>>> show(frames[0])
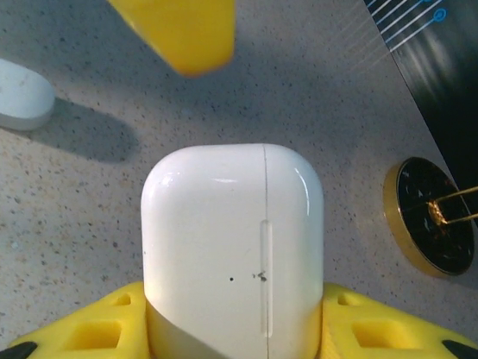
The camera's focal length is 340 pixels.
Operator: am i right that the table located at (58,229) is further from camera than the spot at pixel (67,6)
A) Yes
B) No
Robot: B
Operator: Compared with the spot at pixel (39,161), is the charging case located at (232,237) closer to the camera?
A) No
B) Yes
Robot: B
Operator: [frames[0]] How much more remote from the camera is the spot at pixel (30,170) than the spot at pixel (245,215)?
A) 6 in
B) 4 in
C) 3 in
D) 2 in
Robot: A
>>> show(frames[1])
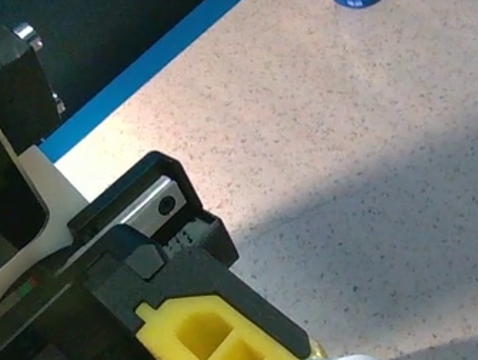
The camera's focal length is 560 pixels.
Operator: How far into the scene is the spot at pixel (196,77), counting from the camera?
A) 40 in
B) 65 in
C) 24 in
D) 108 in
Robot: C
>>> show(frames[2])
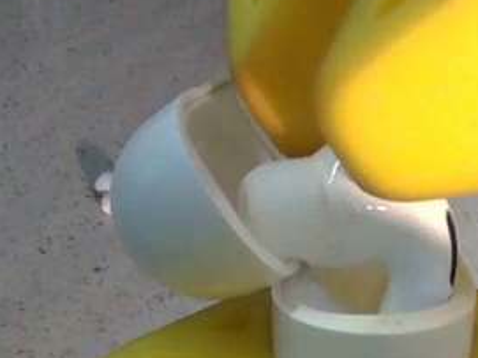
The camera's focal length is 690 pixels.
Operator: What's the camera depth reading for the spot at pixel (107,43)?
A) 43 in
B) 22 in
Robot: B
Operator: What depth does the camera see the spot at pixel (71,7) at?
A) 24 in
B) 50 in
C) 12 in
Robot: A
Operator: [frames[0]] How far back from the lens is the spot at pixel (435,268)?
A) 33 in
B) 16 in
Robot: B
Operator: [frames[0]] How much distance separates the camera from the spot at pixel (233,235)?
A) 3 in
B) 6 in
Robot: A
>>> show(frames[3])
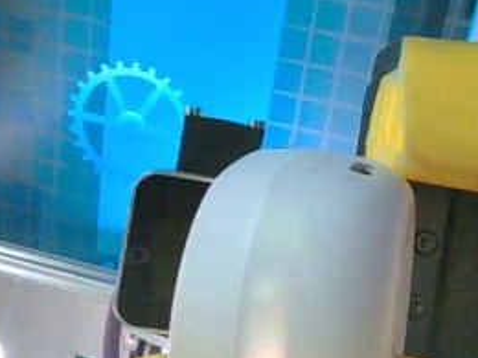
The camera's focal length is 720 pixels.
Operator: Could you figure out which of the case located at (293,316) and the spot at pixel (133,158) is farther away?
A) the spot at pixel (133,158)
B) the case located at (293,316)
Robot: A
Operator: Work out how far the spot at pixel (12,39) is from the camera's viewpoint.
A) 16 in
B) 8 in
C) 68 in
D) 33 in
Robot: D
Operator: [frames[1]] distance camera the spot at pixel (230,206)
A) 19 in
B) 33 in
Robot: A
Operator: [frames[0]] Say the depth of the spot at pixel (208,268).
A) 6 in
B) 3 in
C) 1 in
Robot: B
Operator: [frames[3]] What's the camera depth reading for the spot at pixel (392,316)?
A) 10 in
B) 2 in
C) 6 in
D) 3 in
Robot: D
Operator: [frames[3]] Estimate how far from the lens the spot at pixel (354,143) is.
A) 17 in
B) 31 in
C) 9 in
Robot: B
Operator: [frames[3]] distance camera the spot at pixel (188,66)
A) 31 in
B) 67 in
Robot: A
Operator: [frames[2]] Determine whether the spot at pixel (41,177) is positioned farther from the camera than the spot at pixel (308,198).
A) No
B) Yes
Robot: B
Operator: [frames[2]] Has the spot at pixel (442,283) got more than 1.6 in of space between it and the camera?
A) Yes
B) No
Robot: A
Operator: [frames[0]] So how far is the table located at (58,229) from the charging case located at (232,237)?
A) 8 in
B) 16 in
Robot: A
